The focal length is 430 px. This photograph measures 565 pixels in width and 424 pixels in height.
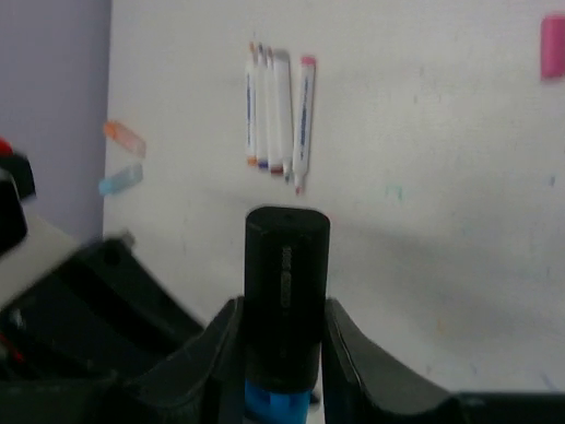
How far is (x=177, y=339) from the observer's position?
0.186 meters

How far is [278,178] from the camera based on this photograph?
387 mm

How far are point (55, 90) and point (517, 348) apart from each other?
689 mm

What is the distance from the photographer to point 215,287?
0.465 meters

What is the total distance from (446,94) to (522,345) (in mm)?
157

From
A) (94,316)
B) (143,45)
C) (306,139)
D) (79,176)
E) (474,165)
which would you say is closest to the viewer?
(94,316)

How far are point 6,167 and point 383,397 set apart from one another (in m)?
0.171

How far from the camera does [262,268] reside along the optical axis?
0.405 feet

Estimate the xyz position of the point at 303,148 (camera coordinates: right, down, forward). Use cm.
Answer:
(1.7, -5.2, 35.7)

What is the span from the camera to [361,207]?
0.320 meters

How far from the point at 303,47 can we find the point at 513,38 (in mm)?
170

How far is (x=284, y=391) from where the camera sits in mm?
145

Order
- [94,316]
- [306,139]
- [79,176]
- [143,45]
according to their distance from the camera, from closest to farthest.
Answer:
[94,316] → [306,139] → [143,45] → [79,176]

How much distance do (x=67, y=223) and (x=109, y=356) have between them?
0.605 meters

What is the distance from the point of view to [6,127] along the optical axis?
2.051 feet

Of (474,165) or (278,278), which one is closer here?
(278,278)

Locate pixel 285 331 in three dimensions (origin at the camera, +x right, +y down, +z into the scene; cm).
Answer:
(0.1, 3.7, 13.0)

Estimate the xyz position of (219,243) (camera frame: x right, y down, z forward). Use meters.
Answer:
(-0.067, 0.033, 0.458)

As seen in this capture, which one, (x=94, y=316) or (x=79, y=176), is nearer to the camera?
(x=94, y=316)

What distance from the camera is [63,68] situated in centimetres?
66.0

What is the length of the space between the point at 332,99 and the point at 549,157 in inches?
6.42

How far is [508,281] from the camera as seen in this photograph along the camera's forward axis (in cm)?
24.3

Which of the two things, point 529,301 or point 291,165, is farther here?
point 291,165
